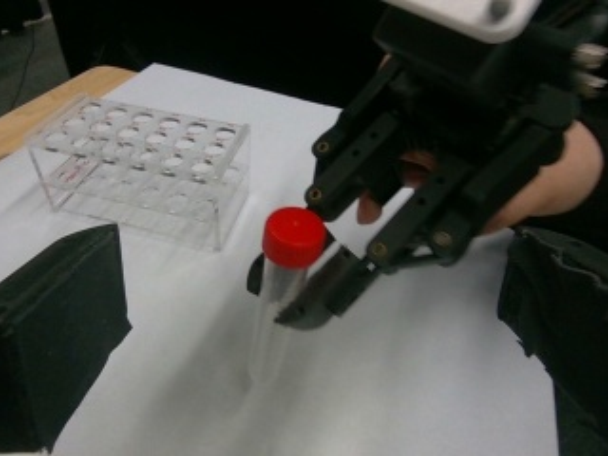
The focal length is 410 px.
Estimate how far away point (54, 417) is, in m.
0.068
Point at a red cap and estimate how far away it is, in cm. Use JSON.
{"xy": [295, 236], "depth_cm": 13.9}
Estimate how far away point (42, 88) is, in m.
1.750
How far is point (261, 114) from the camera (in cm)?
49.3
